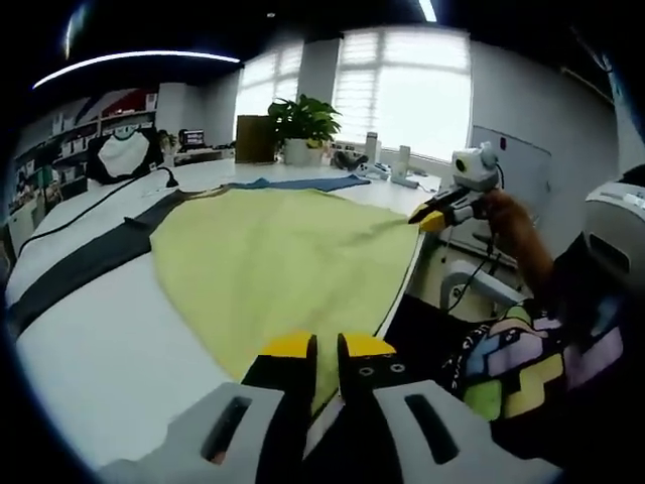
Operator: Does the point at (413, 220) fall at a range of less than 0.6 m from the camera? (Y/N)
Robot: Y
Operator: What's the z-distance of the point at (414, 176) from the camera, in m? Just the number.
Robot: 1.238
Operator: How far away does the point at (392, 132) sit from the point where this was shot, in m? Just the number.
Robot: 2.167
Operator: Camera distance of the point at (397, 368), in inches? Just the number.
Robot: 2.8
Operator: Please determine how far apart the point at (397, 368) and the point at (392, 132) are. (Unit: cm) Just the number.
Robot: 255.9
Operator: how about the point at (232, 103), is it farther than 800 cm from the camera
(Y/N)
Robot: N
